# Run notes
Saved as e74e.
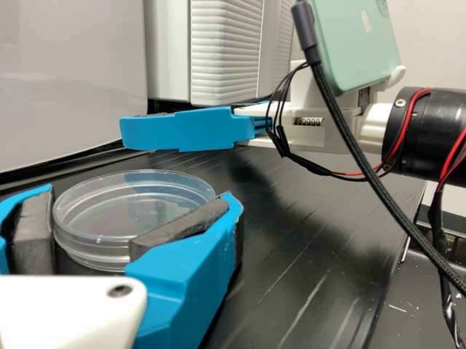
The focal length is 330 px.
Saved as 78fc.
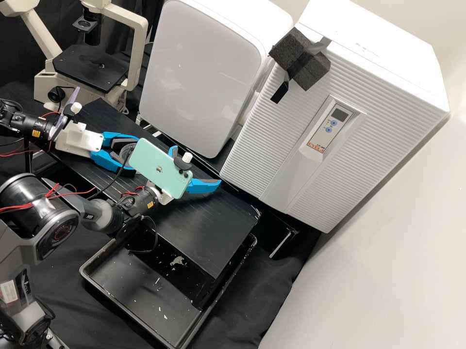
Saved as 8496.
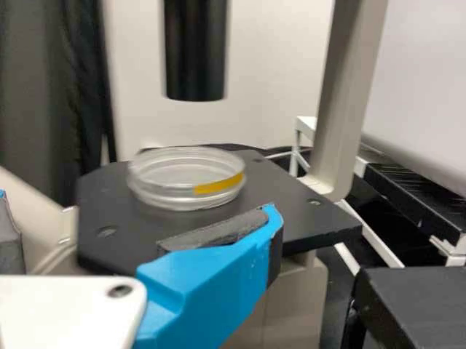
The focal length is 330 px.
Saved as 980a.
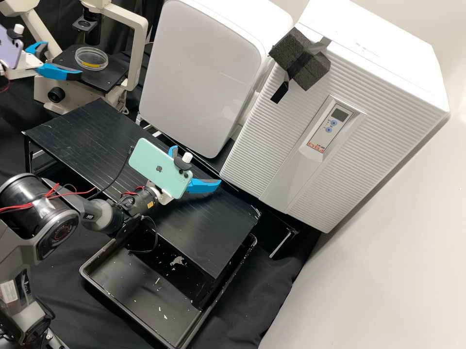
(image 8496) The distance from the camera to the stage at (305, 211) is 0.252 m.
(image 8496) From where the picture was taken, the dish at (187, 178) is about 0.247 m away.
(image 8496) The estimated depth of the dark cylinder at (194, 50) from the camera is 0.213 m.
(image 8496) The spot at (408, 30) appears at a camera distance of 0.366 m.
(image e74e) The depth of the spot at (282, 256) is 0.190 m.
